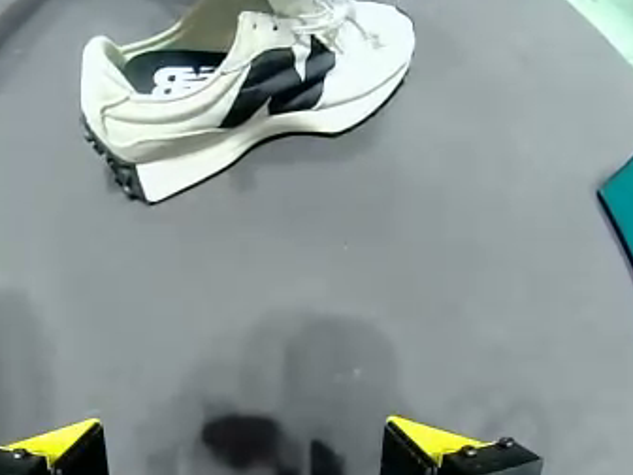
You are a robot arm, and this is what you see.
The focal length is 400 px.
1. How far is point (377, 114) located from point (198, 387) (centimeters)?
I'd say 26cm.
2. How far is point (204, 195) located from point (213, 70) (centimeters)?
I'd say 10cm.
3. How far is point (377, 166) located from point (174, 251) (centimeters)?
I'd say 17cm.
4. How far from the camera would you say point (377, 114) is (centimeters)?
About 33cm.
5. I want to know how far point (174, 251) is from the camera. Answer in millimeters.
266mm.
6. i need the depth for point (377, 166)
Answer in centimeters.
It's roughly 31cm from the lens.
